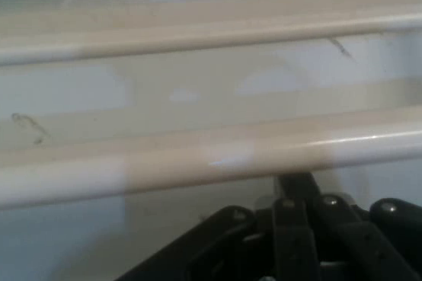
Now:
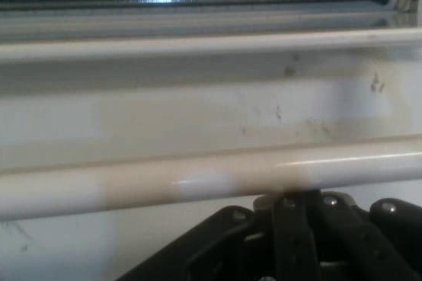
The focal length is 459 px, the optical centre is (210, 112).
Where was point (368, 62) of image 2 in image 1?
out of view
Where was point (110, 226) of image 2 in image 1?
[128, 121]
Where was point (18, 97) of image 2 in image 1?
out of view
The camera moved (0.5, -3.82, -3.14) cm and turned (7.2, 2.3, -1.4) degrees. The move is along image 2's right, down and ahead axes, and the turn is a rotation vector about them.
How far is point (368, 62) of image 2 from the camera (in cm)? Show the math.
In image 1: out of view, so can't triangulate
Depth ≈ 43.3 cm
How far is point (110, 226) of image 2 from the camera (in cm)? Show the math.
In image 1: (128, 121)
Lens distortion: small
Without the rotation = (128, 121) rotated by (-7.2, -2.3, 1.4) degrees = (107, 177)
Shift in y = 177 − 226 = -49 px
Pixels from centre = 177 − 112 = 65 px
Depth = (focal length × move down − pixels from centre × move ahead) ÷ shift = (459 × (-3.82) − 65 × (-3.14)) ÷ (-49) = (-1753.38 − (-204.1)) ÷ (-49) = -1549.28 ÷ (-49) = 31.6 cm
